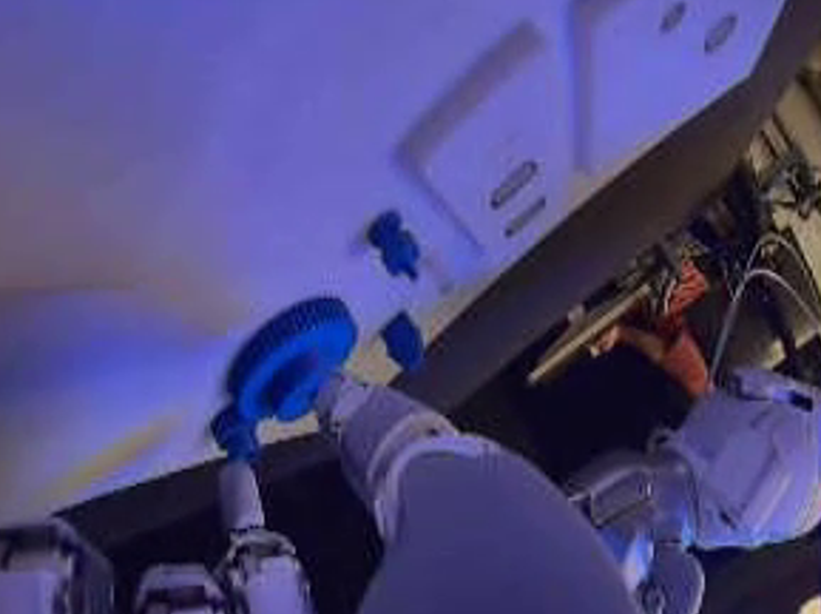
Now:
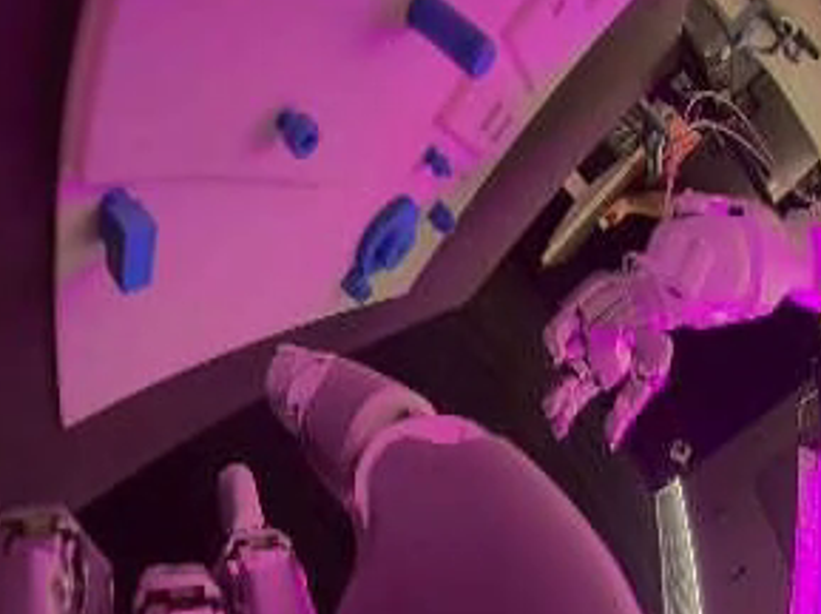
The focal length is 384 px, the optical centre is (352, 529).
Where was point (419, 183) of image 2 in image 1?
[364, 283]
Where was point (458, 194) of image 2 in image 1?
[438, 312]
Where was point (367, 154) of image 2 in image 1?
[199, 208]
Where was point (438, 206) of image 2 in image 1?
[403, 323]
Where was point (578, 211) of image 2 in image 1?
[570, 337]
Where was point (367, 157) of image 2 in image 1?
[201, 215]
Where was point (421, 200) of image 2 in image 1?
[371, 311]
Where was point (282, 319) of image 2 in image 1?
[101, 485]
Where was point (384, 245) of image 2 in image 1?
[283, 388]
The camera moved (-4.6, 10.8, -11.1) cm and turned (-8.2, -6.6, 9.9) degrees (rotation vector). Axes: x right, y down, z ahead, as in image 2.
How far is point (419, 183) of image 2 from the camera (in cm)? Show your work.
Match in image 1: (364, 283)
Lens distortion: too large to triangulate
Depth by eye ≈ 24.8 cm
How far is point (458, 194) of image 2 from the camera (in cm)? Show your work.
Match in image 1: (438, 312)
Lens distortion: too large to triangulate
Depth by eye ≈ 31.2 cm
